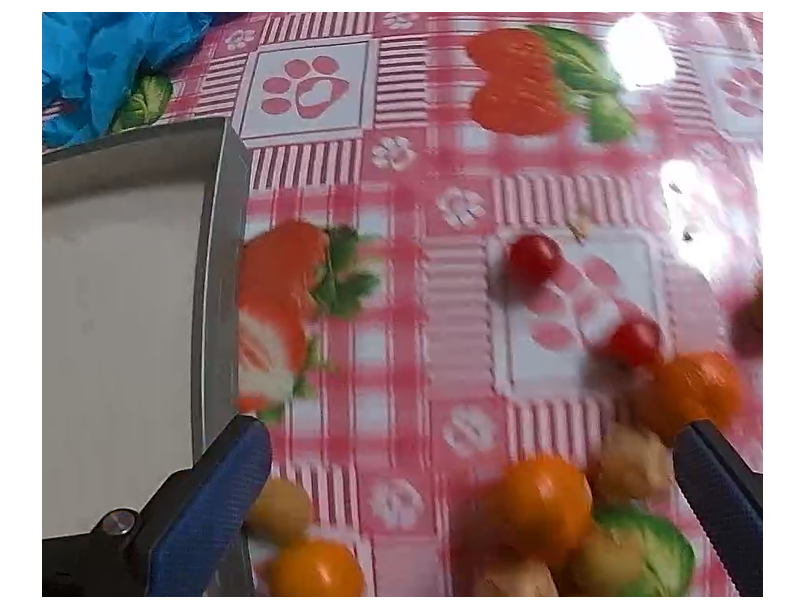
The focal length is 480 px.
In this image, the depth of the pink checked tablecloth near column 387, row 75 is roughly 9.2 inches.
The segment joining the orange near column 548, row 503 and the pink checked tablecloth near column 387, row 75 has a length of 8.4 inches.
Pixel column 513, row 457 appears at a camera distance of 7.1 inches.
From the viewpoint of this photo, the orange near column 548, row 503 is 5.8 inches away.
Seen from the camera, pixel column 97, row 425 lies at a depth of 7.6 inches.
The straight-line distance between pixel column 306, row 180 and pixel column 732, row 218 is 8.3 inches.
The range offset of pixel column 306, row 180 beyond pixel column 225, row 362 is 1.6 inches.
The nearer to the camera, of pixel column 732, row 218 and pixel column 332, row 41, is pixel column 732, row 218.
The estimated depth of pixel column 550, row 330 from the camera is 7.6 inches.
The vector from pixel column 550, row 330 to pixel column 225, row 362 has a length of 5.2 inches.
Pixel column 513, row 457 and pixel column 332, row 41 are 9.2 inches apart.
